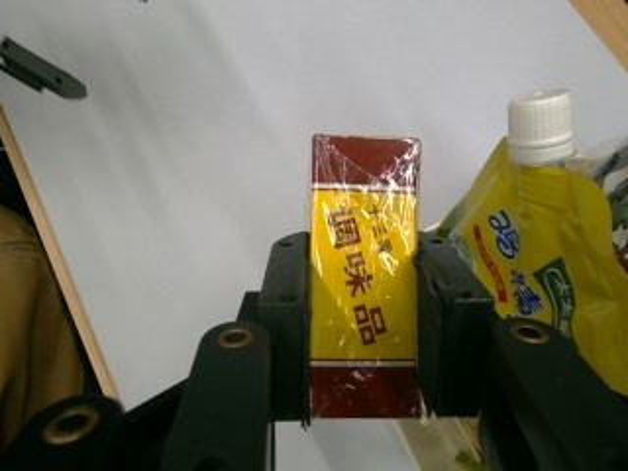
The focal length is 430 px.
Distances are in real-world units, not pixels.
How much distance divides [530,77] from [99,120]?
0.38 metres

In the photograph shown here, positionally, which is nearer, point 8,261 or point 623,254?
point 623,254

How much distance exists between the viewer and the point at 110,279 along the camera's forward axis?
0.32 meters

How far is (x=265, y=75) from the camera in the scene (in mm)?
373

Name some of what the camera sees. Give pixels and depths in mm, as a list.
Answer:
- yellow pouch (544,256): 156 mm
- white screw cap (540,124): 139 mm

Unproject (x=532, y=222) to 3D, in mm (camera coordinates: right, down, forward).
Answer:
(81, -5, 156)

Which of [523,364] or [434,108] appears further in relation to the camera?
[434,108]

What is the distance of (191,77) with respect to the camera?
1.214ft

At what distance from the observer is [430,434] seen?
0.29m

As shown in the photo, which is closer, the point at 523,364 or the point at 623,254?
the point at 523,364

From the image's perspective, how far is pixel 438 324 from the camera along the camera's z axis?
7.9 centimetres

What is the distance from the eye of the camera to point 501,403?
69 mm

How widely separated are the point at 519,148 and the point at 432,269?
84 mm

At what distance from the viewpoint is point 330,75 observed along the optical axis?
37.6 centimetres

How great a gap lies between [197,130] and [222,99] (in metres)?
0.04

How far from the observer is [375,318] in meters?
0.10

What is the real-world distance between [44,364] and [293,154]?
0.26 meters

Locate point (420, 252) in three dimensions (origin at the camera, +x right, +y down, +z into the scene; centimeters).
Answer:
(2.5, 0.4, 9.9)
